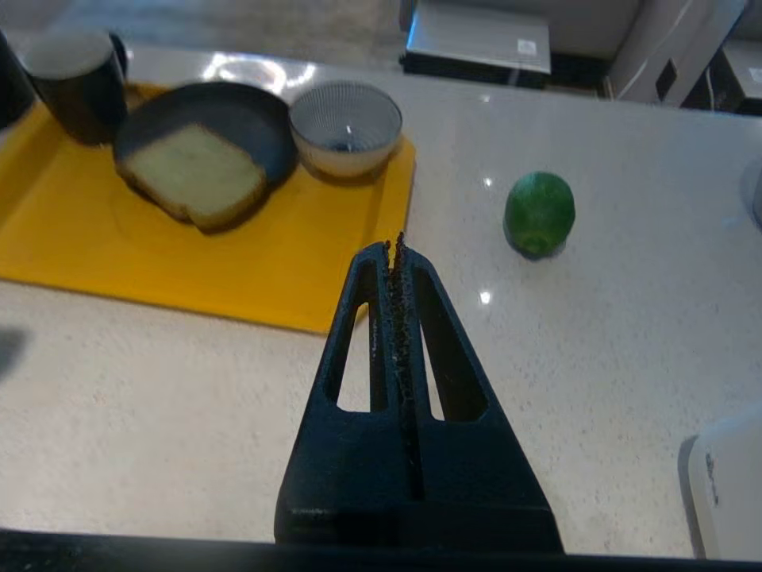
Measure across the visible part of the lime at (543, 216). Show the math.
Real span ≈ 6.4 cm
Edge pixels: (506, 204), (572, 226)
Span in the image = sqrt((572 - 506)^2 + (226 - 204)^2) = 70 px
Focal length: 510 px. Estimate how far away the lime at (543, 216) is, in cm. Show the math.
Depth = focal length * real span / span in the image = 510 * 6.4 / 70 = 46.6 cm
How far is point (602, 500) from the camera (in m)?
0.381
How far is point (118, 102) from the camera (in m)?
0.555
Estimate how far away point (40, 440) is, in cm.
39.5
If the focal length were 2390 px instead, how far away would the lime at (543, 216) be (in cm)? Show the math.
Depth = focal length * real span / span in the image = 2390 * 6.4 / 70 = 218.5 cm
